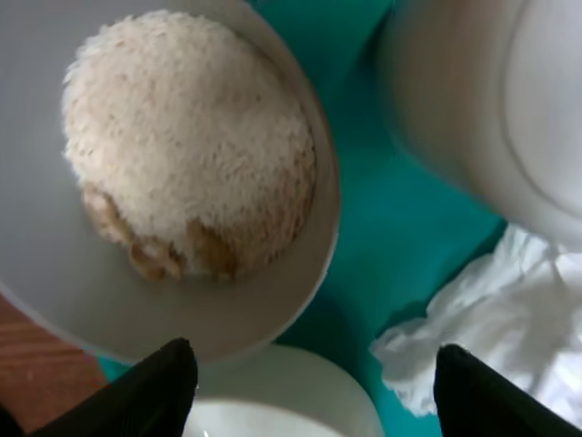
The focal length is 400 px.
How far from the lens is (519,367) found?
0.138 m

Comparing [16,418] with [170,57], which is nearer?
[170,57]

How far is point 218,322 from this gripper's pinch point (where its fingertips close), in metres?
0.055

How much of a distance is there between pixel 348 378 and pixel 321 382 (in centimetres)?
2.4

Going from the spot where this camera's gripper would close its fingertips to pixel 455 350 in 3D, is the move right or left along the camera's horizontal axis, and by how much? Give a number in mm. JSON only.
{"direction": "right", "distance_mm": 31}

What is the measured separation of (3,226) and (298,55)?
11.3 centimetres

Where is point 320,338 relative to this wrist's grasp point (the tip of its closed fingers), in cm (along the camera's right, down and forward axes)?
(0.8, 1.9, 7.8)

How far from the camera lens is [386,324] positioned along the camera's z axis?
0.165 metres

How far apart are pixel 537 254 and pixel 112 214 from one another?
0.158 metres

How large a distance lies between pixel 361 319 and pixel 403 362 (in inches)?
0.93

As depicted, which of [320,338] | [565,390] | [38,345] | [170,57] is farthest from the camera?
[38,345]

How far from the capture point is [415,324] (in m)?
0.157

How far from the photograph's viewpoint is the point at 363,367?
0.174 metres

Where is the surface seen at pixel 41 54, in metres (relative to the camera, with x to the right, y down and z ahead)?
(-0.073, -0.049, 0.121)

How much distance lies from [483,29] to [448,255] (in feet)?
0.364

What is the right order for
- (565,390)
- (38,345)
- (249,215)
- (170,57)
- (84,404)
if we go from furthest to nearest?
(38,345)
(249,215)
(170,57)
(565,390)
(84,404)

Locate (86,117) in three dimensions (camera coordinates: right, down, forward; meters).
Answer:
(-0.070, -0.035, 0.139)

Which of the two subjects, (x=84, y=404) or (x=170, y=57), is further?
(x=170, y=57)

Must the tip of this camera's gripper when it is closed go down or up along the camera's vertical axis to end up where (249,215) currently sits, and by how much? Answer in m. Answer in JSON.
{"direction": "up", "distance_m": 0.035}

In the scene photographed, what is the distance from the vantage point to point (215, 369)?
0.455ft

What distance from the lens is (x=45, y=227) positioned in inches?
5.71

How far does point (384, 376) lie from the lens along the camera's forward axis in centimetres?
16.3

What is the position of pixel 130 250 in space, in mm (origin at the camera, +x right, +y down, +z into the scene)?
(-64, 13, 161)

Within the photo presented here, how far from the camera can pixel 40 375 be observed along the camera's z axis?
0.217 m

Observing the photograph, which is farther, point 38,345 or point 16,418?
point 16,418

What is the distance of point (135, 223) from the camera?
0.159 m

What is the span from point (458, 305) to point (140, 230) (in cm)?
12.7
